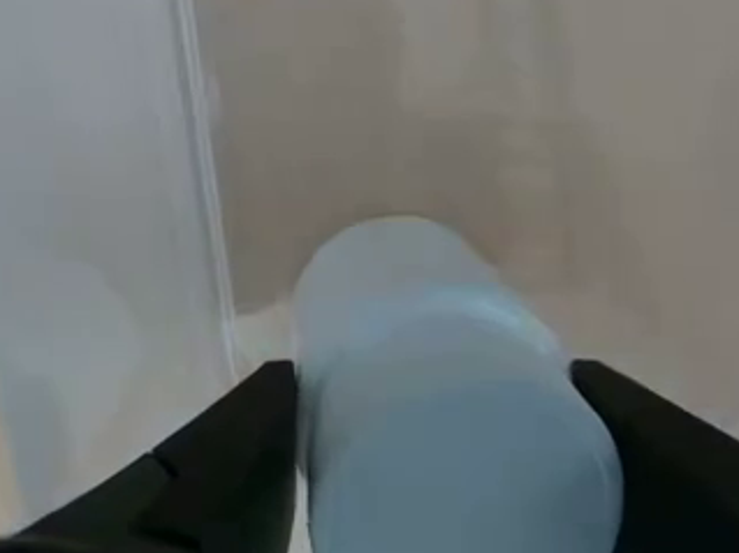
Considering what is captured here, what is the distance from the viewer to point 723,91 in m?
0.140

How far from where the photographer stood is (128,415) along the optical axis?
0.485 feet

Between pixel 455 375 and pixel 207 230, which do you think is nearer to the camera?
pixel 455 375

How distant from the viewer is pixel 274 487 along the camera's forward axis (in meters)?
0.092

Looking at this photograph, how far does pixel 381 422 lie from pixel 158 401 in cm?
8.3

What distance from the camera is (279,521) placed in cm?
9.6

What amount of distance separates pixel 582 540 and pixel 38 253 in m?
0.108

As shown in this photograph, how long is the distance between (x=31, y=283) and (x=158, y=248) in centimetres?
2.5

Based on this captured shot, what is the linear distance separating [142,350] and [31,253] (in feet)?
0.090

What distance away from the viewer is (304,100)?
0.135 m

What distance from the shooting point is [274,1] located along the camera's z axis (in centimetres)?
13.1

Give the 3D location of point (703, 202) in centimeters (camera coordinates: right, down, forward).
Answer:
(6.4, -1.4, 14.4)

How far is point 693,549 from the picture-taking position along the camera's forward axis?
77 mm

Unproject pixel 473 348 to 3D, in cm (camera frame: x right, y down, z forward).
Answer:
(1.2, 0.8, 8.5)

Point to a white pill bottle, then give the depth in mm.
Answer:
(455, 445), 79 mm

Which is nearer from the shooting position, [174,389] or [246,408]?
[246,408]

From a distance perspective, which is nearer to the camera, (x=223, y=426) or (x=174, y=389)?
(x=223, y=426)

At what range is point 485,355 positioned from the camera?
0.083 metres
